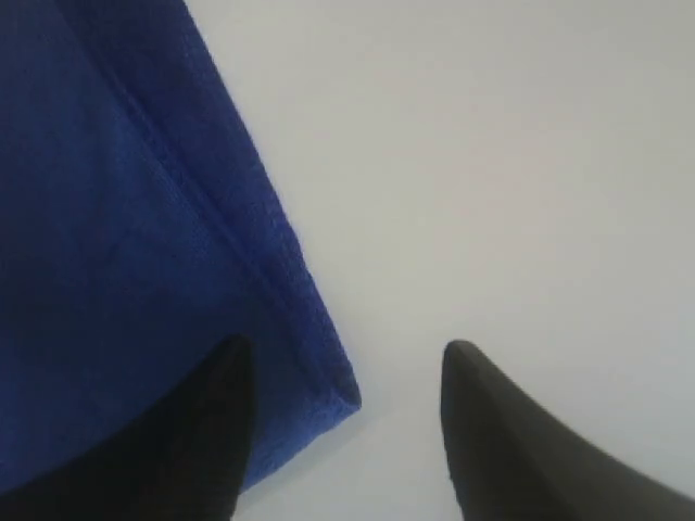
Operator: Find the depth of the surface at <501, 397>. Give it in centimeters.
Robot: ~9.1 centimeters.
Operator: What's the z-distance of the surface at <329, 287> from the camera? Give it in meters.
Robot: ~0.170 meters.
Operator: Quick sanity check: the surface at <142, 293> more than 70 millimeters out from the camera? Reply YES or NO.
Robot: YES.
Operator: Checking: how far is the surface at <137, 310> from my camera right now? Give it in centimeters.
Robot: ~15.2 centimeters.
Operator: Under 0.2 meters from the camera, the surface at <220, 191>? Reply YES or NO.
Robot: YES.
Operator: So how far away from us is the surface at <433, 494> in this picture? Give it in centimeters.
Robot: ~16.2 centimeters.
